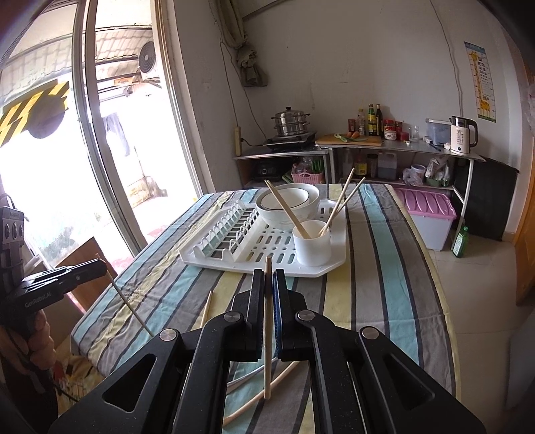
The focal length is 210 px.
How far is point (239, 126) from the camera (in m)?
1.527
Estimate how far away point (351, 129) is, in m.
1.415
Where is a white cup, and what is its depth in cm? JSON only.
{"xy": [313, 252], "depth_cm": 34.9}
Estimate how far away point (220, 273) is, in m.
0.413
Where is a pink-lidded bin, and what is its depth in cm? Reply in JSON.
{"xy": [431, 211], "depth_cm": 103.0}
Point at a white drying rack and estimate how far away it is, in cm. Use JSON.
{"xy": [236, 238], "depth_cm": 48.6}
